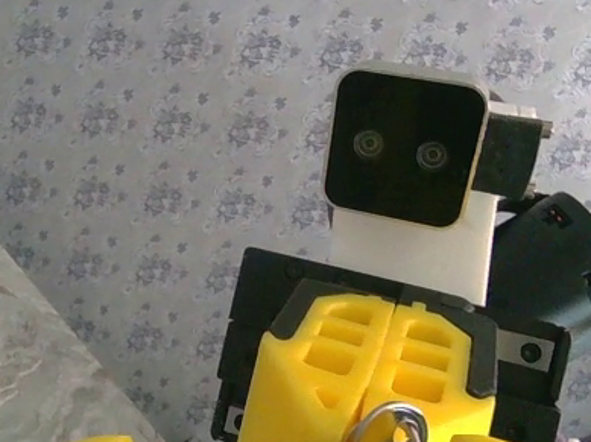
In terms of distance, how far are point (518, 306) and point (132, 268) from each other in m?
0.557

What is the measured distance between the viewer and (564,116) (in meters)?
0.630

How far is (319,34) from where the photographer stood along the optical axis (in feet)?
2.111

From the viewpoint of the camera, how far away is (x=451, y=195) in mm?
172

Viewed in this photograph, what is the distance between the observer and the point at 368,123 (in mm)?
173

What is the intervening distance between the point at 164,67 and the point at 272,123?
136mm

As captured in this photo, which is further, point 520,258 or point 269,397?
point 520,258

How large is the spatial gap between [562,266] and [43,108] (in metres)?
0.624

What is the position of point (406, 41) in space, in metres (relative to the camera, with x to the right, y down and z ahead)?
(0.116, -0.188, 0.635)

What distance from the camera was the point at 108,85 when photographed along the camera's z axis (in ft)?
2.225

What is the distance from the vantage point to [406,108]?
0.168 meters

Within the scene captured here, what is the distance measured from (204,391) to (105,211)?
25.1 centimetres

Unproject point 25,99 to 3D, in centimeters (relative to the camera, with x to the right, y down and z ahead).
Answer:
(-31.6, -14.2, 69.1)

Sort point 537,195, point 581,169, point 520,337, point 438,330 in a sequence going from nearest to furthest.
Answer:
point 438,330 < point 520,337 < point 537,195 < point 581,169

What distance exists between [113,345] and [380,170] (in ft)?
2.085

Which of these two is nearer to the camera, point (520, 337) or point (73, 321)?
point (520, 337)

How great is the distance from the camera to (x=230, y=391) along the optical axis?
192mm

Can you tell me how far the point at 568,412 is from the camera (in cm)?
68.7

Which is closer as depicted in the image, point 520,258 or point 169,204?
point 520,258

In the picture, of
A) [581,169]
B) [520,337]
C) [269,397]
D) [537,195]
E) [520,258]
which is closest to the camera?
[269,397]

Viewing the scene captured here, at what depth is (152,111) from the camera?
0.678m

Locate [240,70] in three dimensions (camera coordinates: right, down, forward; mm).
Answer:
(-60, -164, 659)

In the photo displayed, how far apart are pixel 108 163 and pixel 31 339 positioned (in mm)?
217
